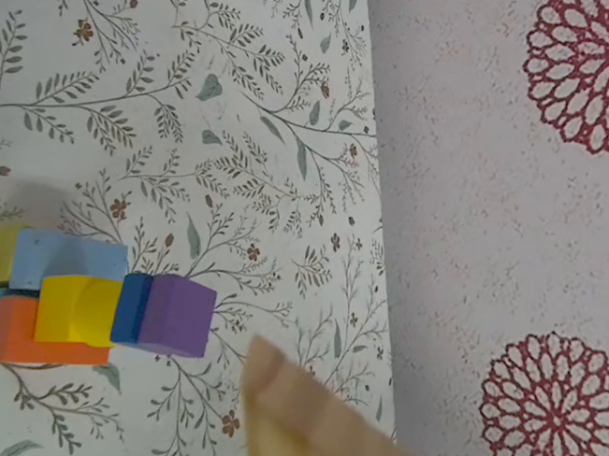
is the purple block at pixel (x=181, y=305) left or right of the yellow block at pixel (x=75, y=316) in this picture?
right

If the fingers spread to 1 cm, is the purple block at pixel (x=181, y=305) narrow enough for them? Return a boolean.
false

